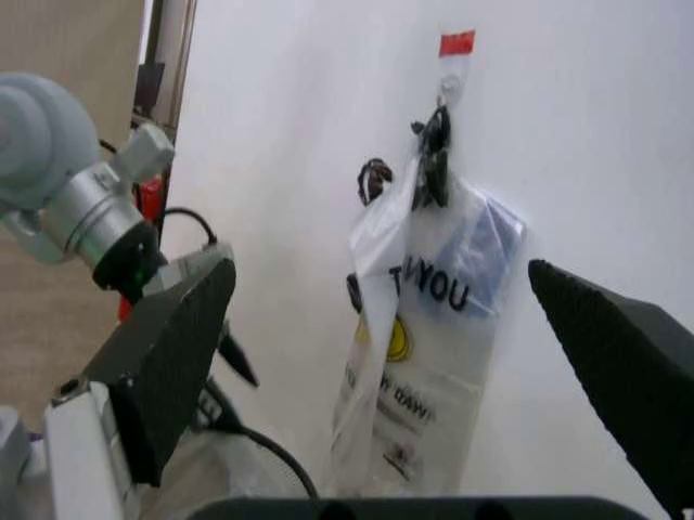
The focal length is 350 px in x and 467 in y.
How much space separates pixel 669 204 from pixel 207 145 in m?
0.869

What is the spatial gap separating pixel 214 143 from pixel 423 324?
0.628 meters

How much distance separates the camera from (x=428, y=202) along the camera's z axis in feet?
1.673

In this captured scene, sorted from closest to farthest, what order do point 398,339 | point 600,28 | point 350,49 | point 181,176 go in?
point 600,28 → point 398,339 → point 350,49 → point 181,176

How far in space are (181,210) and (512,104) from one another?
792mm

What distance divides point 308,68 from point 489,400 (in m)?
0.540

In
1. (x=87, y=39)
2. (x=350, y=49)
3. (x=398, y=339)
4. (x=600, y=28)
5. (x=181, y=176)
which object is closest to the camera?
(x=600, y=28)

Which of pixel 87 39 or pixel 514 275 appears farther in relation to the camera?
pixel 87 39

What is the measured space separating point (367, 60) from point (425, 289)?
31.4 centimetres

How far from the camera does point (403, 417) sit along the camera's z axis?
52.1 centimetres

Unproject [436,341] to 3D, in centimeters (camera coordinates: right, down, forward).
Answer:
(13.0, 8.3, 49.5)

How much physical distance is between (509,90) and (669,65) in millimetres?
156

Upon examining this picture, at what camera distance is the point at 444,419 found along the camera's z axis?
485mm

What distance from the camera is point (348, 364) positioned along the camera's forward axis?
21.69 inches

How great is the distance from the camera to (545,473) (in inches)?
16.12

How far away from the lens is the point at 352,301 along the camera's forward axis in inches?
22.95

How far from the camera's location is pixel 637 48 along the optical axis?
384 millimetres

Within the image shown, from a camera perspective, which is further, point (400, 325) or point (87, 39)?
point (87, 39)

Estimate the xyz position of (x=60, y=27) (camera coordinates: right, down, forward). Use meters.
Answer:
(-1.412, -0.880, 1.742)

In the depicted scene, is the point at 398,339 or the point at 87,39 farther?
the point at 87,39

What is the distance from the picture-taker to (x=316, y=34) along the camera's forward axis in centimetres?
67.9

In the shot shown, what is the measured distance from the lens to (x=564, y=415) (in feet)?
1.319

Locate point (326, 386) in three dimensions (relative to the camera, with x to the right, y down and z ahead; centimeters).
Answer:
(-2.9, 15.9, 60.9)
